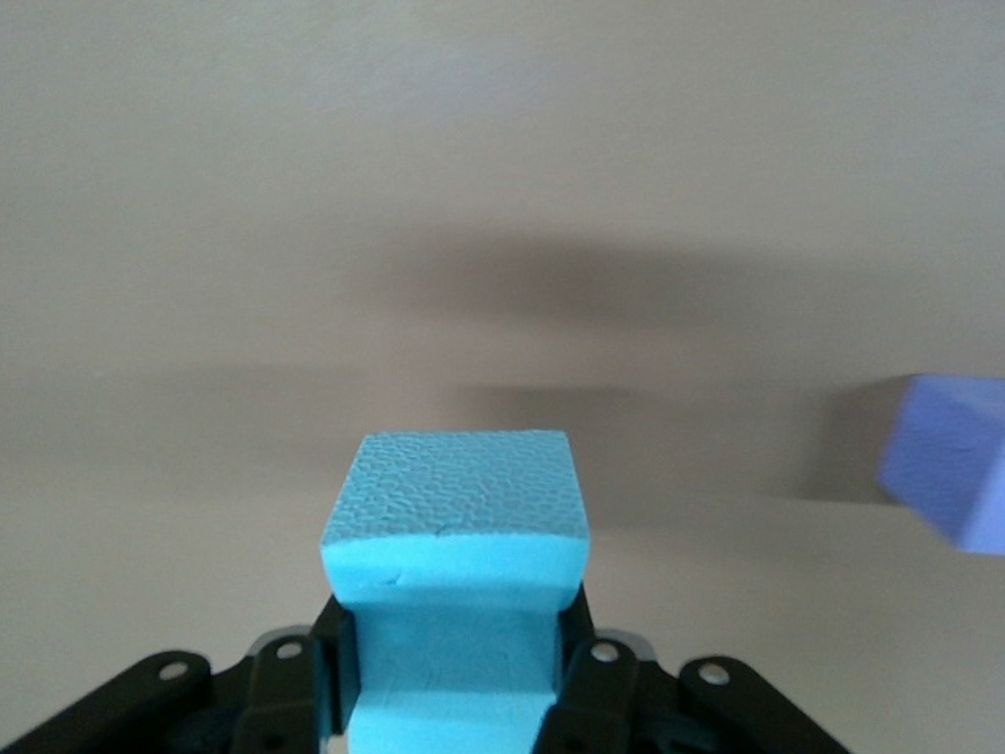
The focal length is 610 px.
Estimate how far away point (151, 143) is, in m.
0.243
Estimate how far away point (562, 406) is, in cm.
29.1
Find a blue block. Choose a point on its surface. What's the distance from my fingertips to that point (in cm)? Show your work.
Where the fingertips would meet: pixel (466, 600), depth ≈ 16.4 cm
Blue block: pixel (944, 462), depth ≈ 26.5 cm
Forward = object depth - fingertip depth = 26.5 - 16.4 = 10.1 cm
Right of the fingertips ≈ 20.4 cm
Down from the fingertips ≈ -2.3 cm
Total distance = sqrt(forward^2 + right^2 + down^2) = sqrt(10.1^2 + 20.4^2 + (-2.3)^2) = 22.9 cm
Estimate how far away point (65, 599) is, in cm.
32.7
